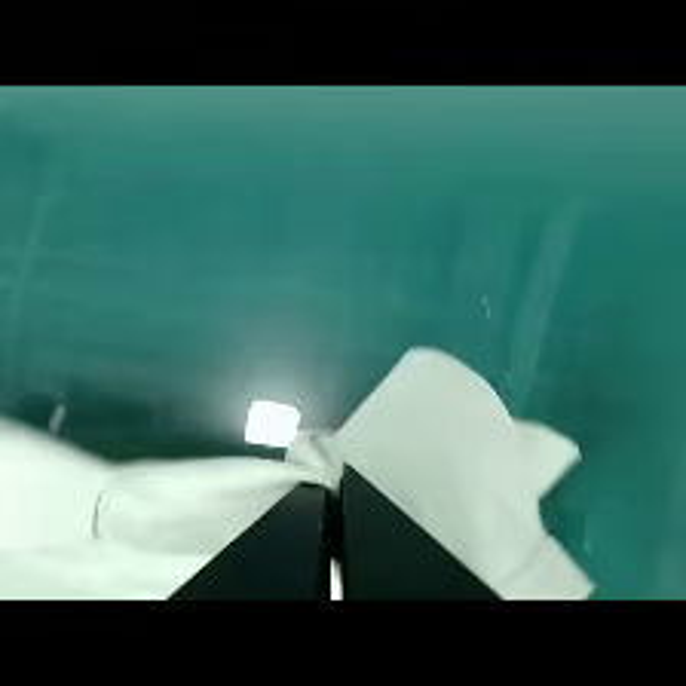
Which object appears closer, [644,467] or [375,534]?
[375,534]

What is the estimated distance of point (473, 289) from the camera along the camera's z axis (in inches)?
15.15

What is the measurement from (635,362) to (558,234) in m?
0.082

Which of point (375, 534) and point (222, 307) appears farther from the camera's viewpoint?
point (222, 307)

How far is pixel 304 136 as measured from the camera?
0.419 meters

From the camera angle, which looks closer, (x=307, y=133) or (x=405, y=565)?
(x=405, y=565)

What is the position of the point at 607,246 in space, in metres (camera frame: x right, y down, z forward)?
(0.168, -0.073, 0.381)

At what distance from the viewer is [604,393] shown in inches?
14.28

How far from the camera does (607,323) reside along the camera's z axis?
37.2cm

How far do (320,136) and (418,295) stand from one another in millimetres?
116

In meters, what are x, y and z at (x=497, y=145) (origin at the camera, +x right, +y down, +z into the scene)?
(0.115, -0.136, 0.405)

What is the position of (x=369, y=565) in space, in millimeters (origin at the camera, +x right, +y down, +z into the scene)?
(12, 31, 118)

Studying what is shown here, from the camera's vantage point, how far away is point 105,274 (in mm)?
406

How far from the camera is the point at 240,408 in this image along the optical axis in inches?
14.90

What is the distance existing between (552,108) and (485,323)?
135 mm

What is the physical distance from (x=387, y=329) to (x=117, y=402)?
6.05 inches

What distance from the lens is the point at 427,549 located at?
12.2cm

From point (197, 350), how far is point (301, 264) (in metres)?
0.076

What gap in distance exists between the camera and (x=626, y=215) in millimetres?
383

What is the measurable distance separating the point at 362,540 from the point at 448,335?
268 mm

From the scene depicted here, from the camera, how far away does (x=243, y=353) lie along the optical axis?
1.265 ft
